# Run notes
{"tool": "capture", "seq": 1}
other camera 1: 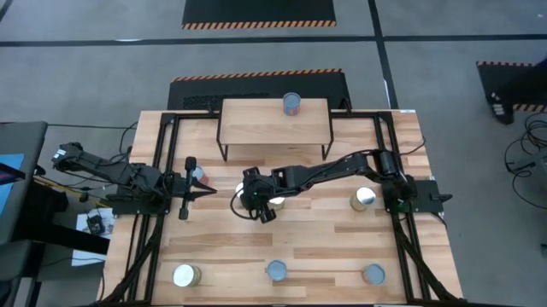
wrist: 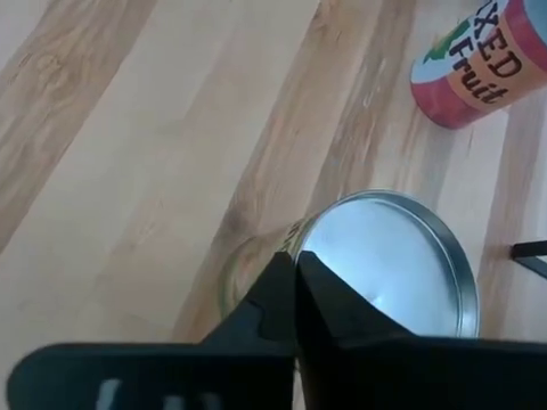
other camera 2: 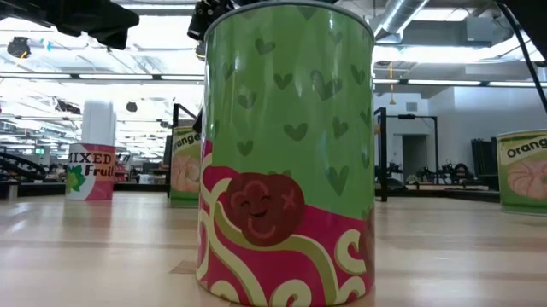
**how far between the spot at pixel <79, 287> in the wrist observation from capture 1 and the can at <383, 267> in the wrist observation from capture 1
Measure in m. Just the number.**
0.141

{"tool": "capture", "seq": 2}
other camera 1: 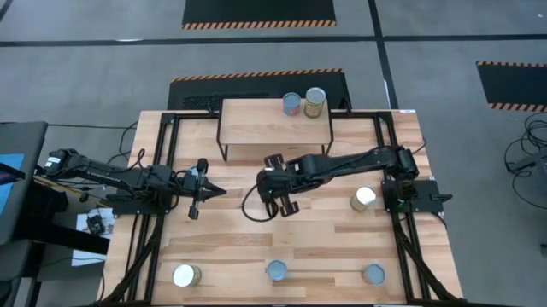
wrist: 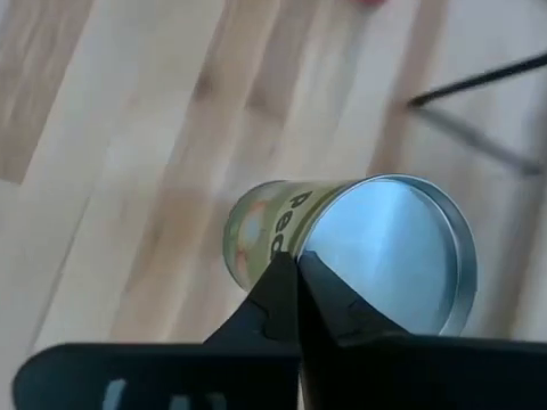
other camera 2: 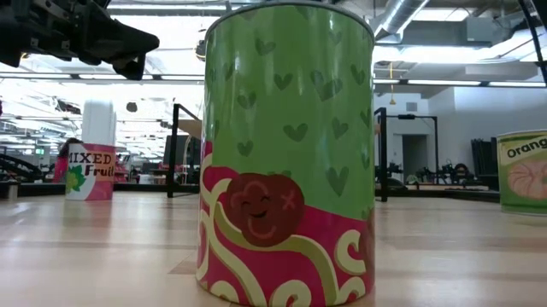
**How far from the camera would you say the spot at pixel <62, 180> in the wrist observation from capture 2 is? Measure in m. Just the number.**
0.253

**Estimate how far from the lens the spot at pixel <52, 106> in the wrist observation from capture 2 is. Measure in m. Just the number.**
0.250

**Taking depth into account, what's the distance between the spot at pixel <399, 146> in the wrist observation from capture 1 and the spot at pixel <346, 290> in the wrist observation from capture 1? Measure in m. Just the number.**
0.202

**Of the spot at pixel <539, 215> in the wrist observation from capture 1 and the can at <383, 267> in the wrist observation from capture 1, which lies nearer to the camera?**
can at <383, 267> in the wrist observation from capture 1

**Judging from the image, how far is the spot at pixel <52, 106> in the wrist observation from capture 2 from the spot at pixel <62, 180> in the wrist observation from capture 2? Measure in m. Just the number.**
0.053

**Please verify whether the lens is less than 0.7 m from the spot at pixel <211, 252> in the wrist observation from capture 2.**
yes

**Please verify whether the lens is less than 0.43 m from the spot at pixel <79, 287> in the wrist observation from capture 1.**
yes

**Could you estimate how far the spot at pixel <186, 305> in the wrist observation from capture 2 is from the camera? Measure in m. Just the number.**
0.289

